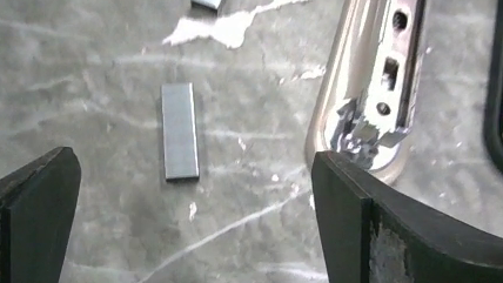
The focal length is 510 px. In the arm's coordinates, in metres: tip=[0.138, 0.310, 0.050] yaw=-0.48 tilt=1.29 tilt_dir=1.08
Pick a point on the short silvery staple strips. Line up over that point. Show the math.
Short silvery staple strips: pixel (180, 130)
Going straight down, the gripper lands at: (195, 197)
Gap right in the image: about -0.006 m
Gap up in the image: about 0.024 m
Image right, in the arm's axes = (cos(yaw), sin(yaw)) = (cos(-0.48), sin(-0.48)) = (0.887, -0.462)
Image up, in the arm's axes = (-sin(yaw), cos(yaw)) = (0.462, 0.887)
Move = gap right * image right + gap up * image up = -0.006 * (0.887, -0.462) + 0.024 * (0.462, 0.887) = (0.006, 0.024) m
New position = tip + move = (0.138, 0.310) + (0.006, 0.024) = (0.144, 0.334) m
Length of the move = sqrt(0.006^2 + 0.024^2) = 0.025 m
Lined up before the move (within 0.02 m)? 0.025 >= 0.02, so no
